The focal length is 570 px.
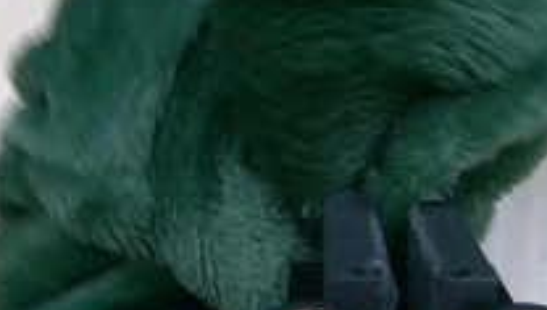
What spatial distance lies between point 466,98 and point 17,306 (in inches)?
3.49

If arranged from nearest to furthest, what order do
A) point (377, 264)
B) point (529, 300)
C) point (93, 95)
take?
point (377, 264), point (93, 95), point (529, 300)

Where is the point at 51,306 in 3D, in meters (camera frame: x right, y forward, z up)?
(-0.040, 0.107, -0.028)

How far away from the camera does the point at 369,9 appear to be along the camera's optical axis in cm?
8.8

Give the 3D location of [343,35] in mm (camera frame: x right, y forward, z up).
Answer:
(11, 89, 18)

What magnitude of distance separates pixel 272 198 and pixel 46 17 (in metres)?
0.15

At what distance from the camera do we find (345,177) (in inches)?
3.81

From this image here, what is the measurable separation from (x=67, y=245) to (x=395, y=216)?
0.06 meters

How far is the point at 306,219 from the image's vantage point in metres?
0.10

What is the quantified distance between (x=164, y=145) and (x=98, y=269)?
28 millimetres

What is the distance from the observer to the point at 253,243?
0.10 meters

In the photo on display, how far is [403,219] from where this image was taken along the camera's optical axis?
0.09 metres

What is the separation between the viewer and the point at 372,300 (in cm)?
7.6

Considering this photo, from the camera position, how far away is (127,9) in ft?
0.32

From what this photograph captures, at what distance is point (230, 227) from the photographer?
0.10 metres

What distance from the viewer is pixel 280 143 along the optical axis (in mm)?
97

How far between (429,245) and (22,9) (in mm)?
186

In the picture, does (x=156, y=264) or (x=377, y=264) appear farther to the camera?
(x=156, y=264)

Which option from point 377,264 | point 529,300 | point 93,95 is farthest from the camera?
point 529,300

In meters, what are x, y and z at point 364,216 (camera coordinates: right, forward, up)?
(0.015, 0.090, -0.010)

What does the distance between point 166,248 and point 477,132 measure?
0.181 feet

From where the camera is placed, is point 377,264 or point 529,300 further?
point 529,300
